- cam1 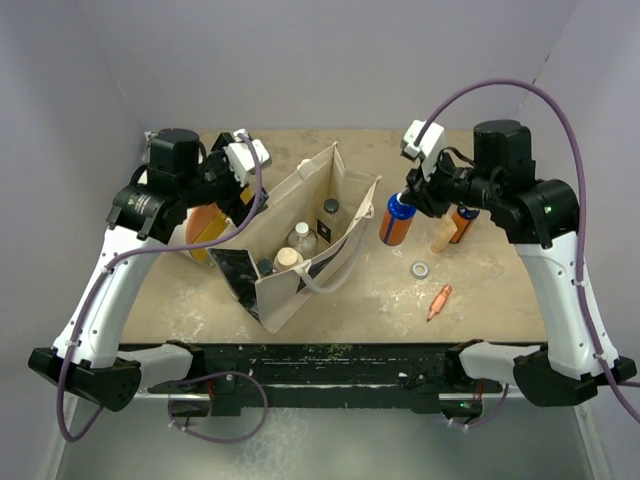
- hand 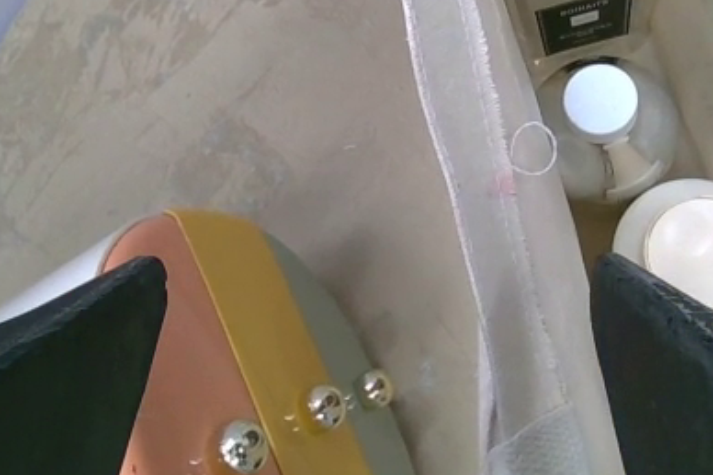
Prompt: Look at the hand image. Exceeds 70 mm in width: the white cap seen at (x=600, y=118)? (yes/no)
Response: No

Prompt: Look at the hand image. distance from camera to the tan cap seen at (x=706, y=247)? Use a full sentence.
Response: The depth of the tan cap seen at (x=706, y=247) is 288 mm.

